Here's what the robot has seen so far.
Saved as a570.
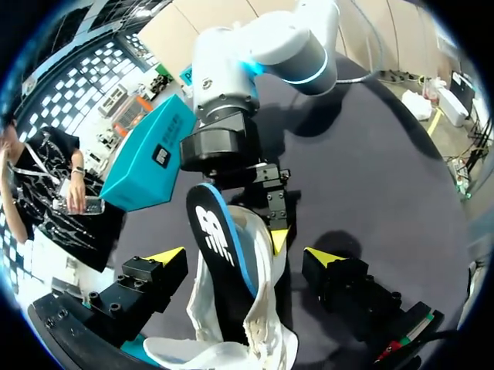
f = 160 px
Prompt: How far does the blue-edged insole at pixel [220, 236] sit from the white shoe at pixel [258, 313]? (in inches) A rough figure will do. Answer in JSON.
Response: {"result_in": 3}

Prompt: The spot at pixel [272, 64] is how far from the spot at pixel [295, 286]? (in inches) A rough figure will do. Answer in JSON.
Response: {"result_in": 12}

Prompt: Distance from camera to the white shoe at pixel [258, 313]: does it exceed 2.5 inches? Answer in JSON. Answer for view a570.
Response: {"result": true}

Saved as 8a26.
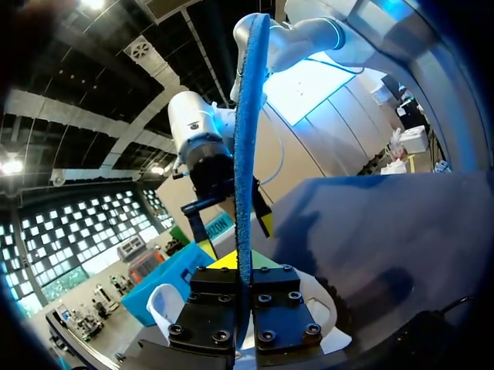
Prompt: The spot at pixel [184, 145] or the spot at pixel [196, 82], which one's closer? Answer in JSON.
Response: {"result": "spot at pixel [184, 145]"}

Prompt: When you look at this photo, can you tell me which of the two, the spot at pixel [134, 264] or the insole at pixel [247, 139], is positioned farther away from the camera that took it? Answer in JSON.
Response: {"result": "spot at pixel [134, 264]"}

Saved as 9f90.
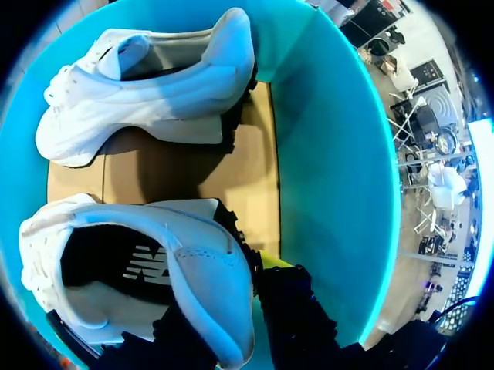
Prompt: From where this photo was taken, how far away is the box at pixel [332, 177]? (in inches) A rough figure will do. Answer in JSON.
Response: {"result_in": 4}

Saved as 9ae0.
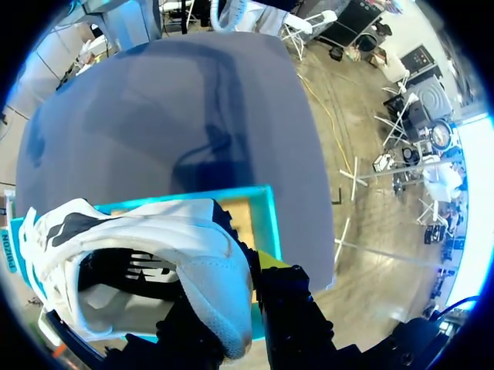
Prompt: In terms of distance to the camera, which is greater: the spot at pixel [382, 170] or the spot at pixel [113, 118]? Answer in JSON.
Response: {"result": "spot at pixel [382, 170]"}

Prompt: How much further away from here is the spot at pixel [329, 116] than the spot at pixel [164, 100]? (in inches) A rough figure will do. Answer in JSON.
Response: {"result_in": 41}

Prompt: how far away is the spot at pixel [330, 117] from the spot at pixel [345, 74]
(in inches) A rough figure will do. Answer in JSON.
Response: {"result_in": 43}

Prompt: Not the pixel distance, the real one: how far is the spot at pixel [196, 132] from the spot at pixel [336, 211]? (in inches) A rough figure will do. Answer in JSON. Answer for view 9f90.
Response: {"result_in": 5}

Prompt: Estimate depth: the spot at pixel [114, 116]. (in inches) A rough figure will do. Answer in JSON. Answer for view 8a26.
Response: {"result_in": 147}

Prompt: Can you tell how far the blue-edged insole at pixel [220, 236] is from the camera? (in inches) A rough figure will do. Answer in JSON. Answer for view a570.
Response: {"result_in": 5}

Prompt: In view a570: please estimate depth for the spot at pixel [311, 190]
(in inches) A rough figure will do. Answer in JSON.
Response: {"result_in": 10}

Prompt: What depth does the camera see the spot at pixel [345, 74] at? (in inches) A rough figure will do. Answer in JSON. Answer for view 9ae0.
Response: {"result_in": 62}

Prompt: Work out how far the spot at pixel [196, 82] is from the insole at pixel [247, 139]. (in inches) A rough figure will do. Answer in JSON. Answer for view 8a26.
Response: {"result_in": 262}

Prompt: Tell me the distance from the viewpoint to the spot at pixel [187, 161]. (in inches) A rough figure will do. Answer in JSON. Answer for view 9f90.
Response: {"result_in": 6}

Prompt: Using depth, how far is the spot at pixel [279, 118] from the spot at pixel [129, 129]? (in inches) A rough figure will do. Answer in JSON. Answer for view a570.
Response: {"result_in": 117}

